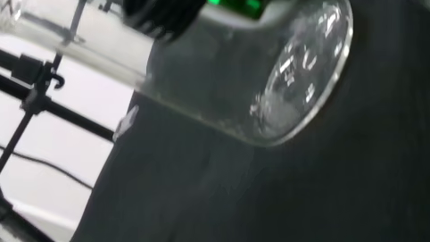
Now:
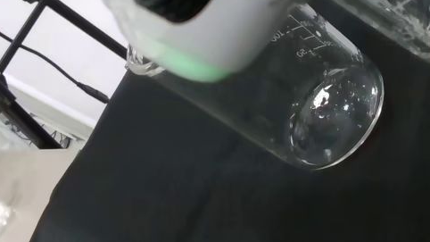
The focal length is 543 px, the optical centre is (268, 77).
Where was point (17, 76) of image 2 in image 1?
[56, 208]
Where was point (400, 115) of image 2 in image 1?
[375, 37]
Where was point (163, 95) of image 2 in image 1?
[141, 147]
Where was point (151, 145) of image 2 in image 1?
[128, 204]
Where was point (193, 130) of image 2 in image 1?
[165, 169]
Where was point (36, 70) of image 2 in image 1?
[73, 199]
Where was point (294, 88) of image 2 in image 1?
[235, 44]
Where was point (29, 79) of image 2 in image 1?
[68, 209]
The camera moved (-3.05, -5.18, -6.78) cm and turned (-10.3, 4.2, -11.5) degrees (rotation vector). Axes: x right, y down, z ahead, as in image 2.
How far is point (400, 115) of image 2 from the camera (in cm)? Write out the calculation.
Match in image 1: (375, 37)
Lens distortion: small
Corrected for the turn = (375, 37) rotated by (10.3, -4.2, 11.5) degrees = (352, -43)
Disparity in y = -43 - 115 = -158 px
Pixels from centre = -43 - 77 = -120 px
Depth = (focal length × move down - pixels from centre × move ahead) / disparity = (543 × (-5.18) - (-120) × (-6.78)) / (-158) = (-2812.74 - 813.6) / (-158) = -3626.34 / (-158) = 23.0 cm
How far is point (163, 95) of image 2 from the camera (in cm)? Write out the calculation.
Match in image 1: (141, 147)
Lens distortion: small
Corrected for the turn = (141, 147) rotated by (10.3, -4.2, 11.5) degrees = (97, 19)
Disparity in y = 19 - 95 = -76 px
Pixels from centre = 19 - 77 = -58 px
Depth = (focal length × move down - pixels from centre × move ahead) / disparity = (543 × (-5.18) - (-58) × (-6.78)) / (-76) = (-2812.74 - 393.24) / (-76) = -3205.98 / (-76) = 42.2 cm
